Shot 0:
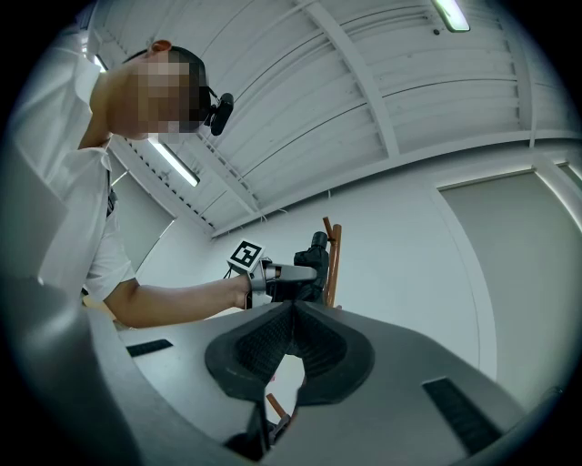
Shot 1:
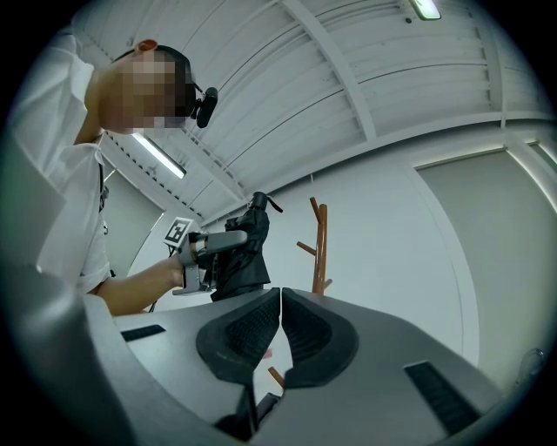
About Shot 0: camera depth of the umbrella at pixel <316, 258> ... 30 cm.
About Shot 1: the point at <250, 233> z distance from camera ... 24 cm.
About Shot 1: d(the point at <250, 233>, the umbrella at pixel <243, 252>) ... 4 cm.
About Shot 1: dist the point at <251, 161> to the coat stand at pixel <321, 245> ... 166 cm.
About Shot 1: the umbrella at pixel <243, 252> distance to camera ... 22 cm.
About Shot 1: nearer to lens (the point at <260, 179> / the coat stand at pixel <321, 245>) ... The coat stand at pixel <321, 245>.
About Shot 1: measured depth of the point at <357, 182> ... 107 cm.
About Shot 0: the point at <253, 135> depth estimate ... 135 cm.
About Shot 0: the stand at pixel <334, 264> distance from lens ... 40 cm.
